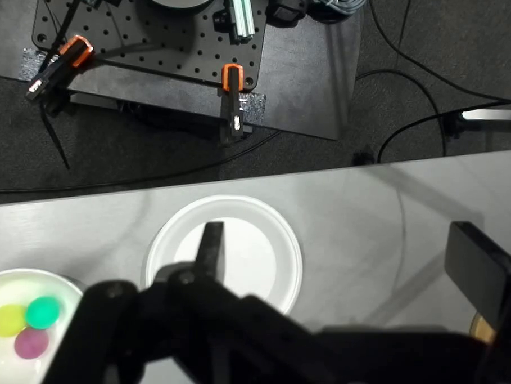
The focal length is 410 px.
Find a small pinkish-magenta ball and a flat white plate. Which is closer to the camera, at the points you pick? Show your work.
Small pinkish-magenta ball: at (31, 343), depth ≈ 51.1 cm
Flat white plate: at (252, 260), depth ≈ 61.1 cm
Depths: 51.1 < 61.1
Closer: small pinkish-magenta ball
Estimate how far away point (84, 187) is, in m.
1.316
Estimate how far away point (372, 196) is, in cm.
66.4
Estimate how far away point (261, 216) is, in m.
0.607
